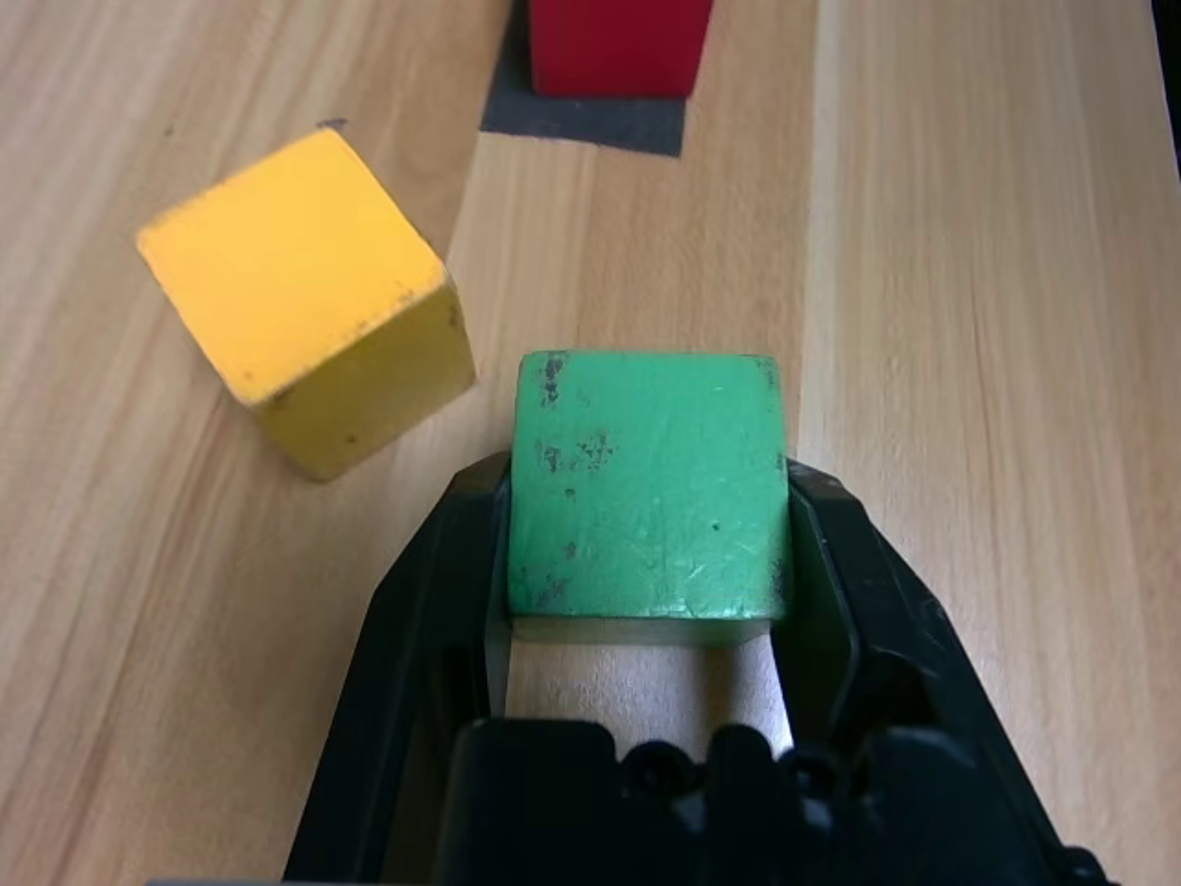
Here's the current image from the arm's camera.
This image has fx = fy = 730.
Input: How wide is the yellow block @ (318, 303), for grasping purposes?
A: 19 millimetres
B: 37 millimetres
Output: B
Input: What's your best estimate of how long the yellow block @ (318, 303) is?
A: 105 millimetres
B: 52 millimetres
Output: B
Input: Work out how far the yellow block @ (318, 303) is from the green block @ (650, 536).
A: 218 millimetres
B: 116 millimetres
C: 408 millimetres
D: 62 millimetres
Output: D
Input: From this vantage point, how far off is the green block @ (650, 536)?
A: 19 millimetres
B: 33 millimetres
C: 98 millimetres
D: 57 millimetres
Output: C
